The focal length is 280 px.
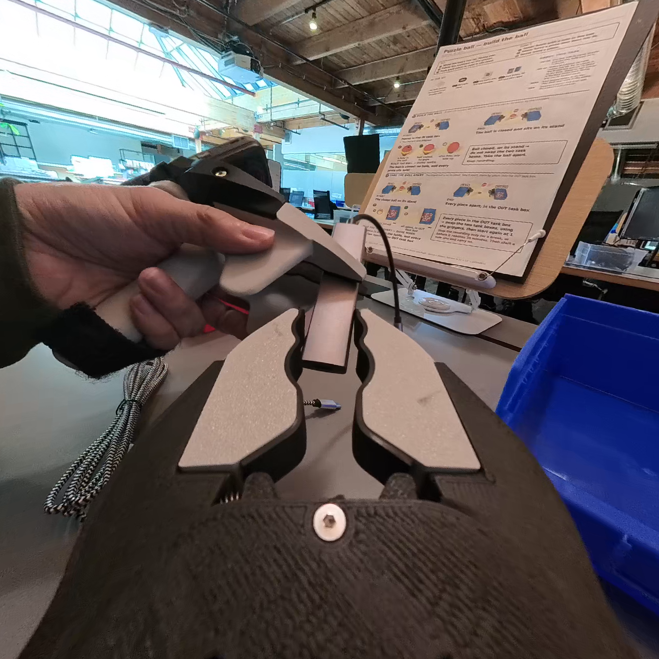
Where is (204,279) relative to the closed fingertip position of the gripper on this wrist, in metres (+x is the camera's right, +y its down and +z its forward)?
(-0.072, -0.021, 0.014)

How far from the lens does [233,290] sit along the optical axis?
129 mm

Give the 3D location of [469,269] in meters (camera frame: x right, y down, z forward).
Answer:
(0.199, -0.085, 0.393)

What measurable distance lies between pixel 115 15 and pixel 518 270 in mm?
6850

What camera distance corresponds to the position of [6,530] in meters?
0.145

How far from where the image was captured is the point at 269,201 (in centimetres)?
14.6

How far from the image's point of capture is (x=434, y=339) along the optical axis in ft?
1.404

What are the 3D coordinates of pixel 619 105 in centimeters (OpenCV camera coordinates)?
(432.6, -334.1, 413.1)

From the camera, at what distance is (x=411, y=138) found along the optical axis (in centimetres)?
51.3

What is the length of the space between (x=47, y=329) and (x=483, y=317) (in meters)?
0.594

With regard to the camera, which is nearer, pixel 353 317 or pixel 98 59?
pixel 353 317

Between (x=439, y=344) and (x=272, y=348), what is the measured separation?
0.365 m

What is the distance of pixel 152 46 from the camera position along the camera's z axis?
4670 mm

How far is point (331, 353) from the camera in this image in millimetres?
123

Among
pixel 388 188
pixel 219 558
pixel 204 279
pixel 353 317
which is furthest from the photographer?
pixel 388 188

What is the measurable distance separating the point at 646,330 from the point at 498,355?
146mm

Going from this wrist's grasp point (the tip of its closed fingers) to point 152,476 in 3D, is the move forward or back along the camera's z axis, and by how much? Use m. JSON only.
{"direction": "back", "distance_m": 0.084}

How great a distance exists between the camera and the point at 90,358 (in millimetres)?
134

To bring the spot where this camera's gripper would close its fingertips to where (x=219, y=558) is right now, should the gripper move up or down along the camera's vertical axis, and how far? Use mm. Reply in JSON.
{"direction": "down", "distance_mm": 46}

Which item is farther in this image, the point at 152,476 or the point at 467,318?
the point at 467,318

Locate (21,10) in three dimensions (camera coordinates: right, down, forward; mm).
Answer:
(-4300, -4458, 3863)

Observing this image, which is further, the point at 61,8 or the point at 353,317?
the point at 61,8

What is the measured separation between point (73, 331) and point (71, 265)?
3.3cm

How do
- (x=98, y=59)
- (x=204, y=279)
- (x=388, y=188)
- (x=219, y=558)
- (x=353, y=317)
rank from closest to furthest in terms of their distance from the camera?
1. (x=219, y=558)
2. (x=353, y=317)
3. (x=204, y=279)
4. (x=388, y=188)
5. (x=98, y=59)

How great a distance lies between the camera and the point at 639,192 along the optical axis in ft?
5.856

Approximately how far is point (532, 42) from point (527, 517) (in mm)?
704

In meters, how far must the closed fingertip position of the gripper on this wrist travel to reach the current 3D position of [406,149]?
0.511
